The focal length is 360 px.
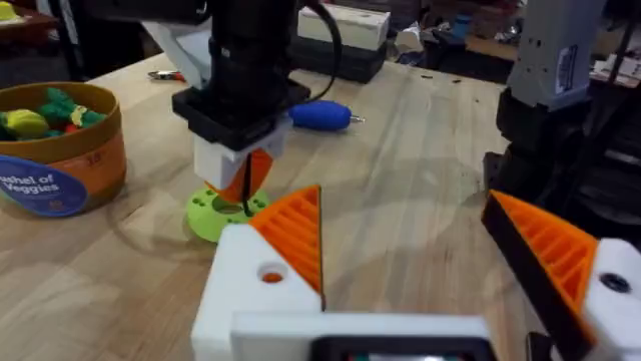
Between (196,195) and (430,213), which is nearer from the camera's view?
(196,195)

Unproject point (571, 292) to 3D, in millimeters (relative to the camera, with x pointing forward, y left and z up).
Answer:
(145, -101, -43)

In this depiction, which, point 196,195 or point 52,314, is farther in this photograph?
point 196,195

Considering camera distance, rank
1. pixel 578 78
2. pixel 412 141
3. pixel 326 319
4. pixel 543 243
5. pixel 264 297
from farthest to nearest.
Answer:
pixel 412 141 > pixel 578 78 > pixel 543 243 > pixel 264 297 > pixel 326 319

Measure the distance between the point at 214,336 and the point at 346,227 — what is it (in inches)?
12.19

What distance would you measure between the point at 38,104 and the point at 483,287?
519 millimetres

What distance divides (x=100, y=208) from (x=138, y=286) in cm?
12.7

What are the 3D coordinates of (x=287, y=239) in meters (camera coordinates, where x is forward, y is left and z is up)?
(0.154, 0.012, -0.023)

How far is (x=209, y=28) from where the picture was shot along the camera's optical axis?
0.30 meters

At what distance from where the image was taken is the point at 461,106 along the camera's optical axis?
0.74 meters

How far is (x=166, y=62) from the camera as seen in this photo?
30.74 inches

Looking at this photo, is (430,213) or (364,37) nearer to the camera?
(430,213)

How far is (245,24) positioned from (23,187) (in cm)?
27.3

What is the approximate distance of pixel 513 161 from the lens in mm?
445

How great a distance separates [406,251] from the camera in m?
0.39

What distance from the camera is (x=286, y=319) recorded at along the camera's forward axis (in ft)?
0.34

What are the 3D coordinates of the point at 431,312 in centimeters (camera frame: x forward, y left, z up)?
(33.4, -10.4, -11.7)

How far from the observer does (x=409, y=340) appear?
9.9cm

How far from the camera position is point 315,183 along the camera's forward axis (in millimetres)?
479

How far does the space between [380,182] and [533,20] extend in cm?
24.4

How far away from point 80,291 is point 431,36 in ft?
5.52

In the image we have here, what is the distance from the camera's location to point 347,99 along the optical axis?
715mm

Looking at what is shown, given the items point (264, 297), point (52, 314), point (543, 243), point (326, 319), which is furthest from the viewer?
point (52, 314)
